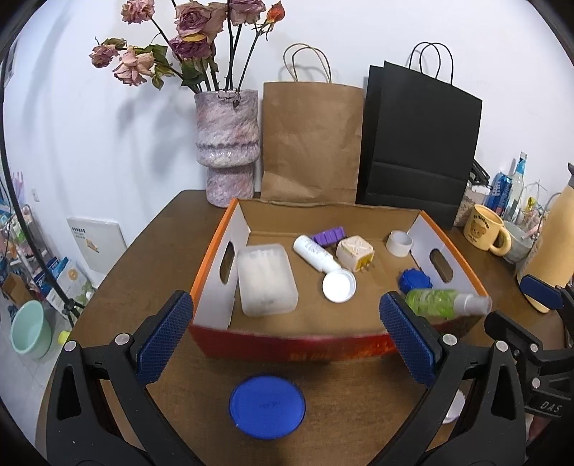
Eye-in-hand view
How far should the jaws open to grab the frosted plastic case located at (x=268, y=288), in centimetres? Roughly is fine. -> 6 centimetres
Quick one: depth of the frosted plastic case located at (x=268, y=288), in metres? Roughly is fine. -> 0.24 metres
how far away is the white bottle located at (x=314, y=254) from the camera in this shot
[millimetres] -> 303 millimetres
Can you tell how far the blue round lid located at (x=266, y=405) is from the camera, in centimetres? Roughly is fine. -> 14 centimetres
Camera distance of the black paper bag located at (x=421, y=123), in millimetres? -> 328 millimetres
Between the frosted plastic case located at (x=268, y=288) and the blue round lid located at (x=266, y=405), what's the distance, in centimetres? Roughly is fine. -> 13 centimetres
